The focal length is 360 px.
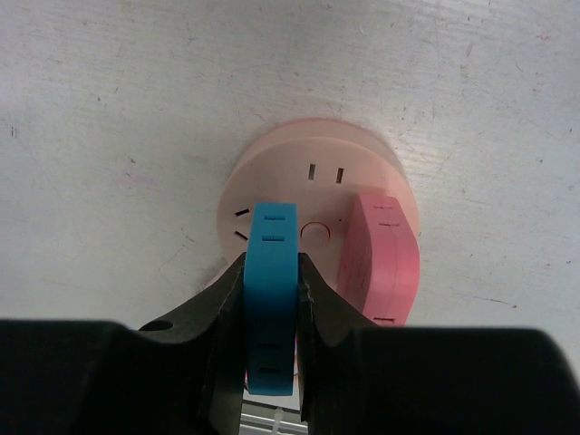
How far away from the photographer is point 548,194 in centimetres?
18.5

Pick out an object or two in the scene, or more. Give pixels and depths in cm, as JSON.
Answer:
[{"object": "pink plug", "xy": [381, 258], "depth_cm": 11.8}, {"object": "round pink socket hub", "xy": [290, 177], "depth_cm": 16.2}, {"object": "blue plug", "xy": [272, 290], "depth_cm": 10.5}]

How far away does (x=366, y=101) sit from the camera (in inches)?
6.69

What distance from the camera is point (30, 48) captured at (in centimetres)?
17.1

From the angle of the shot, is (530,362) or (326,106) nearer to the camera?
(530,362)

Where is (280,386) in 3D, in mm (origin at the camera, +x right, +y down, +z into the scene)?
(-3, 55, 119)

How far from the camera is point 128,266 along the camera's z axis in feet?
0.778

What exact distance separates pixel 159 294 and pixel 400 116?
192 mm

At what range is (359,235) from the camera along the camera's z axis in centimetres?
14.2

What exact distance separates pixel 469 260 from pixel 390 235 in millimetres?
114

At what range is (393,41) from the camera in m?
0.156

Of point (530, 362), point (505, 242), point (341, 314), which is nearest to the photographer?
point (530, 362)

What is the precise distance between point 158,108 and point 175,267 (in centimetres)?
10.3

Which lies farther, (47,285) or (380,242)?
(47,285)

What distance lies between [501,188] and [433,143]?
46 mm

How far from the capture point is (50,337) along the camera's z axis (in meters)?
0.033

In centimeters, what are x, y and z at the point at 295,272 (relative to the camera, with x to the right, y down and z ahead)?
(0.2, 1.5, 10.9)

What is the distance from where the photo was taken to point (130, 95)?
178 mm
